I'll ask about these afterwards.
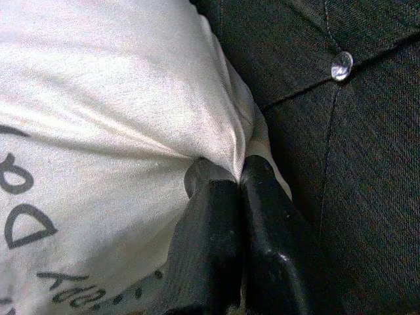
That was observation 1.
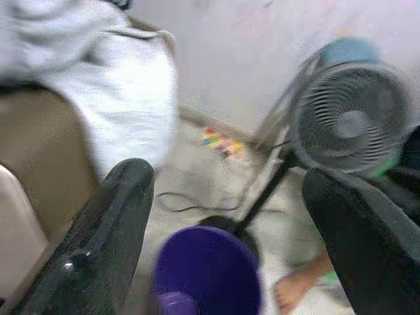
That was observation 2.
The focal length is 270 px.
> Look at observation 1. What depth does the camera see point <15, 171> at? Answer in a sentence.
Point <15, 171> appears at a camera distance of 4.0 inches.
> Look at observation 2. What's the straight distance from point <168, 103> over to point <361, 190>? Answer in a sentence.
Between point <168, 103> and point <361, 190>, the distance is 9.6 inches.
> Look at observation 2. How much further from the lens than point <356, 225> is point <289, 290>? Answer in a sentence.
Point <289, 290> is farther from the camera than point <356, 225> by 36.1 inches.
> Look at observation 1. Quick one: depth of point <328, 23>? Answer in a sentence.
The picture puts point <328, 23> at a depth of 7.1 inches.
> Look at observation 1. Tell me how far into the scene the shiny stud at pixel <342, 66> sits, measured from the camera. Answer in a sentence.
In camera coordinates, the shiny stud at pixel <342, 66> has a depth of 7.0 inches.
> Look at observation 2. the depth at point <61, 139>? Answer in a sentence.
Point <61, 139> appears at a camera distance of 7.0 inches.
